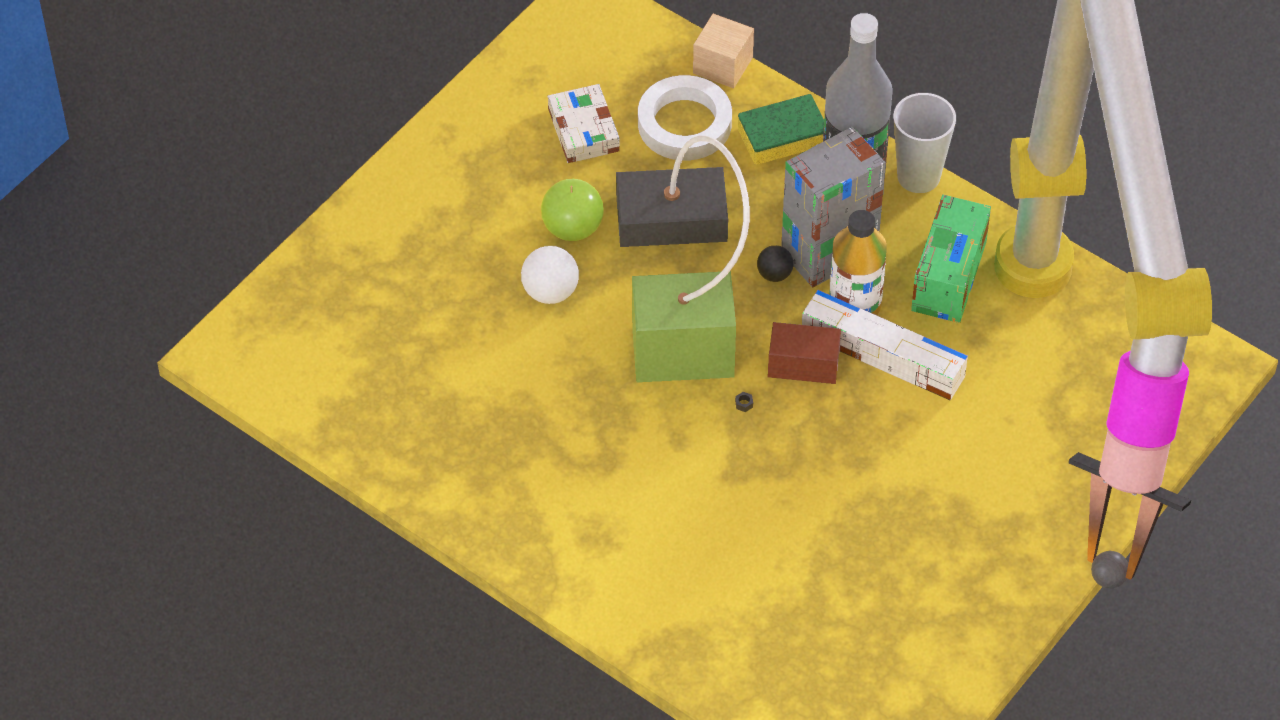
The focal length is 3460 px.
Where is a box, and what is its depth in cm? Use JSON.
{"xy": [889, 346], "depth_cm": 394.0}
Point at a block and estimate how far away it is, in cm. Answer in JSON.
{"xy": [804, 353], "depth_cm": 392.9}
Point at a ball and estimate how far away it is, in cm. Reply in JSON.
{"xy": [1109, 569], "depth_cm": 362.4}
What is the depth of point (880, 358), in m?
3.956
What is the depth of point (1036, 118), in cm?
380.1
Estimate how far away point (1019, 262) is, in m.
4.018
